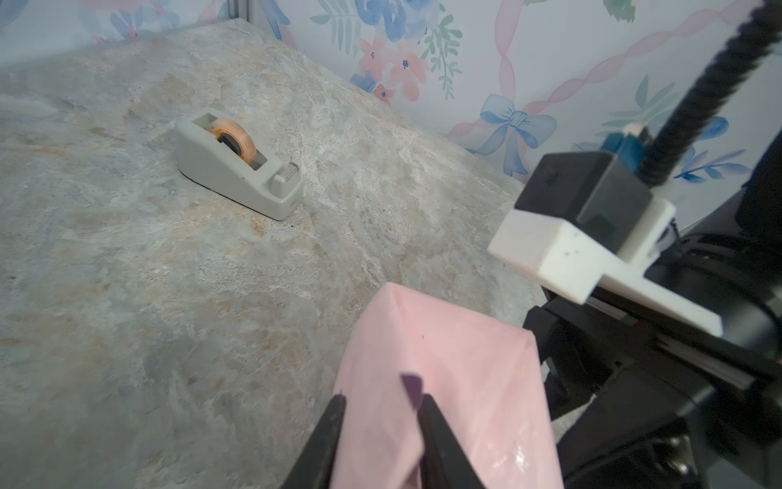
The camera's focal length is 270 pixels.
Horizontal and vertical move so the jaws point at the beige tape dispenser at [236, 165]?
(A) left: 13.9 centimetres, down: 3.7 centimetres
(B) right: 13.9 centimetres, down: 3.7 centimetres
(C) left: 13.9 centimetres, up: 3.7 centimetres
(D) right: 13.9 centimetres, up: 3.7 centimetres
C
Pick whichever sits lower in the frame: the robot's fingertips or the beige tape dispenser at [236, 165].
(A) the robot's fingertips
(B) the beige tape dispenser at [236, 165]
A
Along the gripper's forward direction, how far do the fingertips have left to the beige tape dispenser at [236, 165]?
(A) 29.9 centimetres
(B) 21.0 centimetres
B
